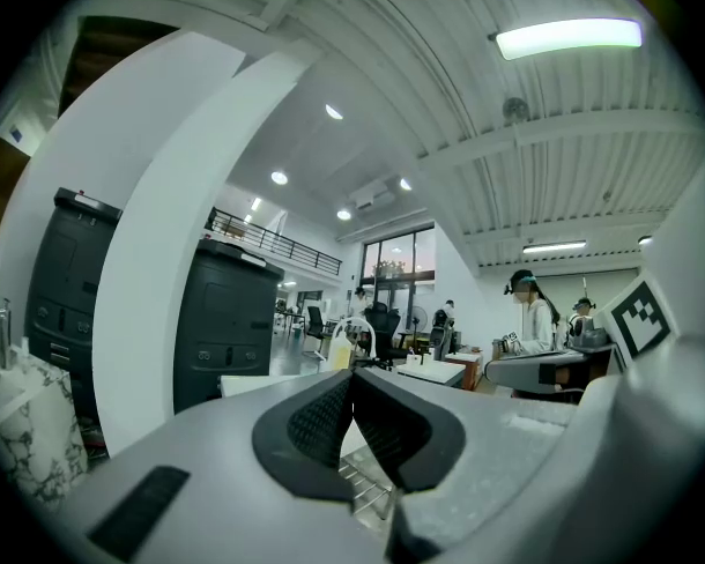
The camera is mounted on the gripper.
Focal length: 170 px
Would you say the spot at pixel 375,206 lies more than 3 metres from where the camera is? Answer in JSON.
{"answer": true}
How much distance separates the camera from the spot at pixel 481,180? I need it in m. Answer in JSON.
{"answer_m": 1.72}
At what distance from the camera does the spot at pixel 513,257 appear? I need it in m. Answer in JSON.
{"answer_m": 3.24}
